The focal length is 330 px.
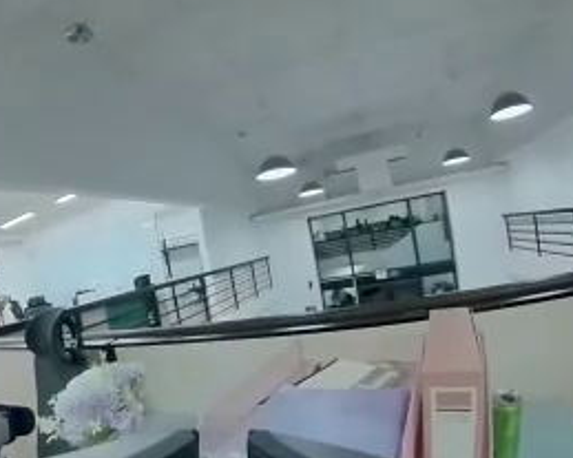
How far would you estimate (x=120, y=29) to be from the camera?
2.702 meters

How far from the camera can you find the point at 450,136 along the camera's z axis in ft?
20.814

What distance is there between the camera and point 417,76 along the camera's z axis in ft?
16.119

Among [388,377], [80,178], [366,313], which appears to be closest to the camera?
[388,377]

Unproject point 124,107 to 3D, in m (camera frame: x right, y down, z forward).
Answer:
(-1.782, -1.440, 3.436)

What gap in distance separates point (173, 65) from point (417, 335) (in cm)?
375.3

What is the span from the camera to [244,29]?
3.323 meters

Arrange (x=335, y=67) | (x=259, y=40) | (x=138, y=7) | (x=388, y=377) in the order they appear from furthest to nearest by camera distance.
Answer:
(x=335, y=67) > (x=259, y=40) > (x=138, y=7) > (x=388, y=377)

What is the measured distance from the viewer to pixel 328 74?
177.41 inches

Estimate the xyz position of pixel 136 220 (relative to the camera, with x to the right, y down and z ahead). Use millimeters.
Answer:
(-2578, -196, 5364)

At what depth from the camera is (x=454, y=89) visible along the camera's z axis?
533.3 centimetres

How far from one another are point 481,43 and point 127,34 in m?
4.447

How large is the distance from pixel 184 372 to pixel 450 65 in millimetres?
5487

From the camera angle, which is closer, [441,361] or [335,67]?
[441,361]

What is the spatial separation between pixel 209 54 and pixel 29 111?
199.4 centimetres

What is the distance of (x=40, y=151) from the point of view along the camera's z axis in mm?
2579

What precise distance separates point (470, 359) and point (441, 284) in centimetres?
719.5

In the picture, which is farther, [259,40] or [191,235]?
[191,235]

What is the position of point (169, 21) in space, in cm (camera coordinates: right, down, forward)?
(-104.3, -204.5, 286.0)

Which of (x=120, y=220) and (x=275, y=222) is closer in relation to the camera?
(x=120, y=220)

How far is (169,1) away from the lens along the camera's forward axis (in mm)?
2637

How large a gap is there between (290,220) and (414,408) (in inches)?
278.60

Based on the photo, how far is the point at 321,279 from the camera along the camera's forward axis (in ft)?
23.615
